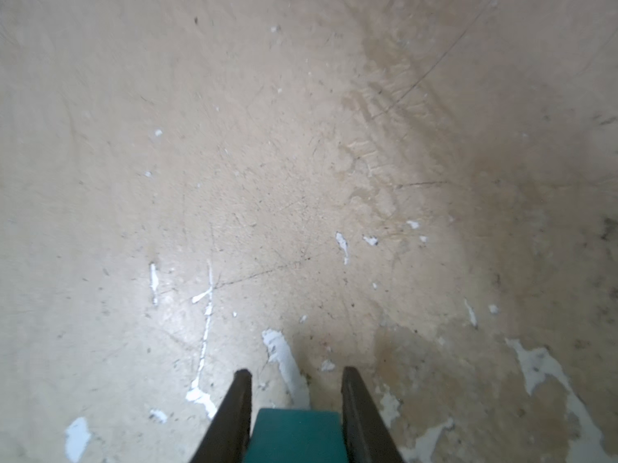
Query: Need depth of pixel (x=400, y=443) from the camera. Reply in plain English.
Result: About 116 millimeters.
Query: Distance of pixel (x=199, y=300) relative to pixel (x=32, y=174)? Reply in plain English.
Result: Looks like 108 millimeters.
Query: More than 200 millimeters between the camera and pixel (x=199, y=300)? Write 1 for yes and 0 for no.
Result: 0
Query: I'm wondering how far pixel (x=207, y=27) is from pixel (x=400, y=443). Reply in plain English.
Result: ~204 millimeters
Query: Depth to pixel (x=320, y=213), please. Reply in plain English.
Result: I'd say 128 millimeters.
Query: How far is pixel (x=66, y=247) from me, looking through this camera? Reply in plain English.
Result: Maybe 127 millimeters.
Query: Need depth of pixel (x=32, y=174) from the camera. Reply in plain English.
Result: Looks like 132 millimeters.
